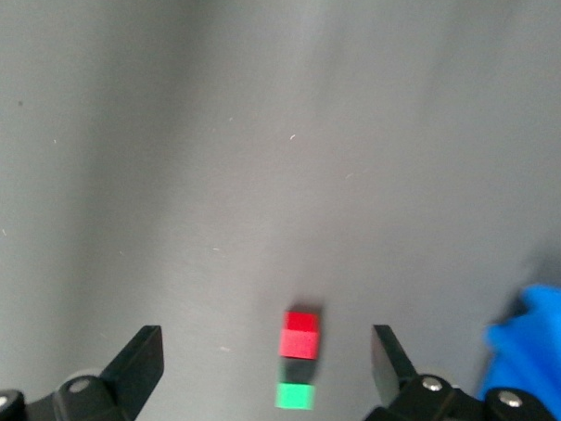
**From the camera, how far is point (121, 210), in mm?**
386 mm

**Next, the distance between point (235, 248) and point (13, 376). [mm]**
333 mm

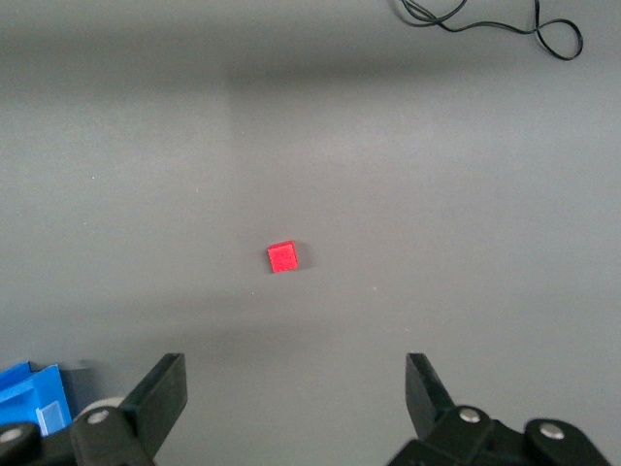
**From the camera, how far is point (102, 447), in mm?**
89 mm

**Next, the distance between point (102, 447) and point (552, 324). [mm]**
685 mm

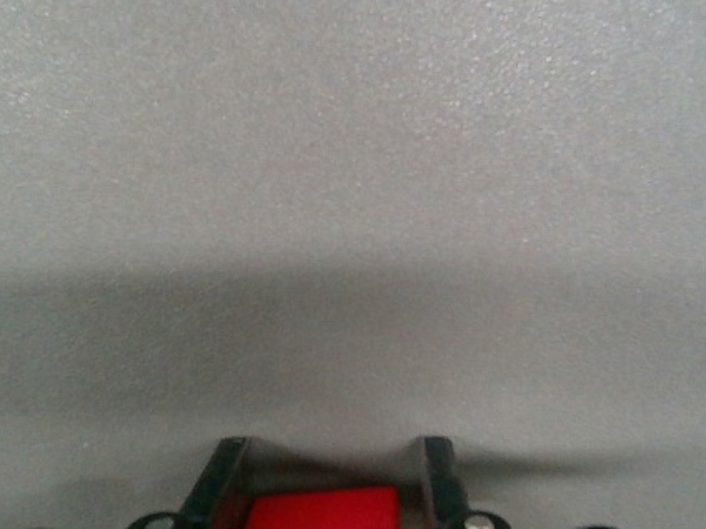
**From the camera, how far is point (265, 17), in mm?**
142 mm

**Next, the distance between point (527, 378) and point (95, 503). [mm]**
107 mm

